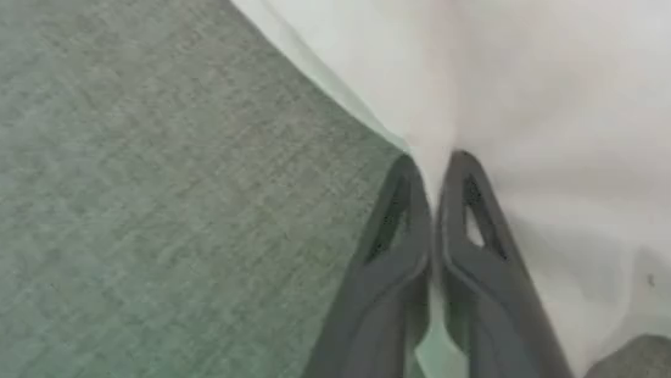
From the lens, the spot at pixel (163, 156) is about 107 mm away.
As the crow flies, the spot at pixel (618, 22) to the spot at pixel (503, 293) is 60 mm.
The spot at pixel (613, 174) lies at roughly 98 mm from the camera.
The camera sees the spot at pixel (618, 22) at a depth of 101 mm.
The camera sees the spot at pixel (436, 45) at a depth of 106 mm.
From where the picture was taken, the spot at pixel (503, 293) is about 74 mm away.
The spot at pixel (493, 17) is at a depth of 106 mm.
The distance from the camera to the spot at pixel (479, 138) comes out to 104 mm.
